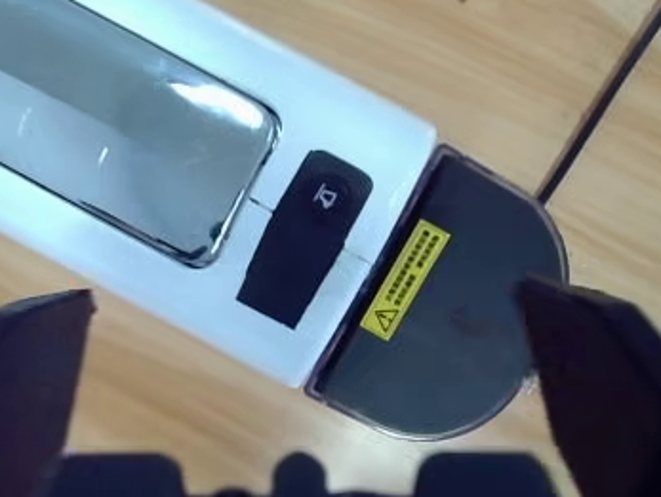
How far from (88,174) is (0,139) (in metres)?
0.027

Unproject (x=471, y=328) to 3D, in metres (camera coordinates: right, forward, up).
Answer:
(0.052, 0.209, -0.030)

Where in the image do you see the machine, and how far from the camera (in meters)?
(113, 162), 0.158 meters

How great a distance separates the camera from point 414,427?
0.685 ft

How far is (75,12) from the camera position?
16.3 centimetres

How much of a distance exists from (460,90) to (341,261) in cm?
25.9

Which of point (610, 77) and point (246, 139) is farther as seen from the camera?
point (610, 77)

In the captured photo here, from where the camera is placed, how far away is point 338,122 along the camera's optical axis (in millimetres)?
166

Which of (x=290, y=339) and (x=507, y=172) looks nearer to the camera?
(x=290, y=339)

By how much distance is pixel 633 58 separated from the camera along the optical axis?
37.8cm

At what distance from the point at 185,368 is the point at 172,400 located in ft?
0.082

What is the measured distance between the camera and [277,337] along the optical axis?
0.542 ft

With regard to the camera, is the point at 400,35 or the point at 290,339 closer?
the point at 290,339

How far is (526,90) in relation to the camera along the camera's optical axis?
1.249 feet

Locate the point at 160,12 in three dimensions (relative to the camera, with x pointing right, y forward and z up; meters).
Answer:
(-0.050, 0.173, 0.068)

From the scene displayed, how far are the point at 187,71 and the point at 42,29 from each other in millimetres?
41

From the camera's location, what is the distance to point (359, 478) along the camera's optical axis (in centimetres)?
37.3

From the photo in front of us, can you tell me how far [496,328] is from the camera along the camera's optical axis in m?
0.209
